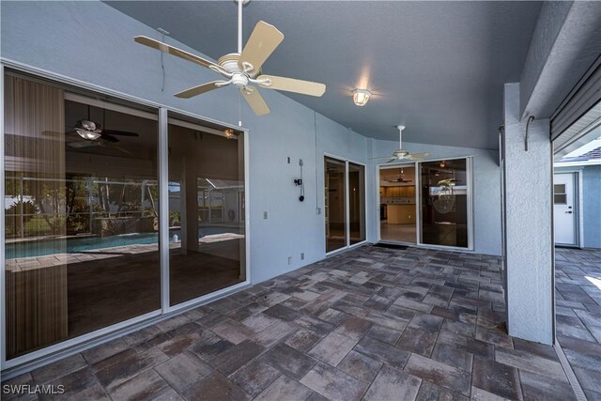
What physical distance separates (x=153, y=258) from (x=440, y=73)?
15.5ft

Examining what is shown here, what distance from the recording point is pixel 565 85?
153 centimetres

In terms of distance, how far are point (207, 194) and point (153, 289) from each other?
1.62 m

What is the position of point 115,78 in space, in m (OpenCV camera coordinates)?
(-1.75, -1.15, 2.29)

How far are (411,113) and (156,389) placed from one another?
14.5 feet

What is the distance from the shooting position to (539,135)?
2102 millimetres

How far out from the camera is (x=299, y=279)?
12.5ft

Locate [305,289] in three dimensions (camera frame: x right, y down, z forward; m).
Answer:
(0.07, 1.24, 3.38)

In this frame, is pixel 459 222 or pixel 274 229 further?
pixel 459 222

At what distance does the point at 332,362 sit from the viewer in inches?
74.5

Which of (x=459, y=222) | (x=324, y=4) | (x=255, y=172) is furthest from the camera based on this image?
(x=459, y=222)

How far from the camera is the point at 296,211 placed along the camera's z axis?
433 cm

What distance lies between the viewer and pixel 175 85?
2729 millimetres

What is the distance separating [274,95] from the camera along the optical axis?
3955 mm

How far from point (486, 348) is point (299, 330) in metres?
1.61

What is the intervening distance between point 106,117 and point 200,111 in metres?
0.94

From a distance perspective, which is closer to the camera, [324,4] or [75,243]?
[324,4]

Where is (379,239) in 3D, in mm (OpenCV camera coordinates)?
(2240, 1113, 6848)

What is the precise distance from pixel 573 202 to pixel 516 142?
5.79m

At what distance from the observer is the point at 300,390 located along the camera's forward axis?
1.62 metres

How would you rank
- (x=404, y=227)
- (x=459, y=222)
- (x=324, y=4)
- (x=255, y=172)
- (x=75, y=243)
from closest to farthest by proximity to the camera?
(x=324, y=4) < (x=75, y=243) < (x=255, y=172) < (x=459, y=222) < (x=404, y=227)

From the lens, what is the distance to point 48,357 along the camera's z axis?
1.92 metres

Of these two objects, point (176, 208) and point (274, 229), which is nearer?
point (176, 208)
